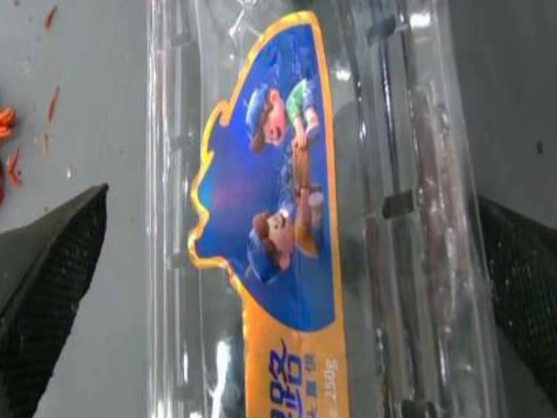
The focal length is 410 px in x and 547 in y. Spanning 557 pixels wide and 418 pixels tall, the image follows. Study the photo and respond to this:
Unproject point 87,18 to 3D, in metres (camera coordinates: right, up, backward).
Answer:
(-0.130, 0.097, -0.262)

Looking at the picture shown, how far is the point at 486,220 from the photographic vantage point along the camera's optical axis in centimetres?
10.7

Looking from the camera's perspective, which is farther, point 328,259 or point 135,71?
point 135,71

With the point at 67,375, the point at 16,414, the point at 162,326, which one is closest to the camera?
the point at 16,414

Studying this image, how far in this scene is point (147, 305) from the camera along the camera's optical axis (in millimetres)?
191

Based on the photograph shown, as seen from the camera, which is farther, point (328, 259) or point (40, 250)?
point (328, 259)

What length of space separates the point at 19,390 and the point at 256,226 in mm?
68

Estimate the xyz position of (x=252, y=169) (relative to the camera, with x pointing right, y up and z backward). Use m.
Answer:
(-0.008, 0.009, -0.126)

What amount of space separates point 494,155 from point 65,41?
0.273 metres

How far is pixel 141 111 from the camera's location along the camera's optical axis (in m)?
0.215

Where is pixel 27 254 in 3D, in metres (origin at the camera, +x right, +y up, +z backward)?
(-0.052, -0.007, -0.080)

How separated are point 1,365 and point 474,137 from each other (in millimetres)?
126

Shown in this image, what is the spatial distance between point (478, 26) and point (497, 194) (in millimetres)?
40

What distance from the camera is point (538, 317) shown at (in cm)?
9.2

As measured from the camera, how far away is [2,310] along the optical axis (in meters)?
0.068

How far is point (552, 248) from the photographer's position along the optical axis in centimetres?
9.0

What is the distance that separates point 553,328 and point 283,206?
64 mm

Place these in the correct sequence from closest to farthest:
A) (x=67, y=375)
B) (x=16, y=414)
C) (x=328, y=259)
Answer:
1. (x=16, y=414)
2. (x=328, y=259)
3. (x=67, y=375)

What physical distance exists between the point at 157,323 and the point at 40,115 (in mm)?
178

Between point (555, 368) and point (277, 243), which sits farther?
point (277, 243)

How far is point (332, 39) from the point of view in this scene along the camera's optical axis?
122mm

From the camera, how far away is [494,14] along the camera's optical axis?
12.7 centimetres

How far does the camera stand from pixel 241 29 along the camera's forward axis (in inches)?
5.69
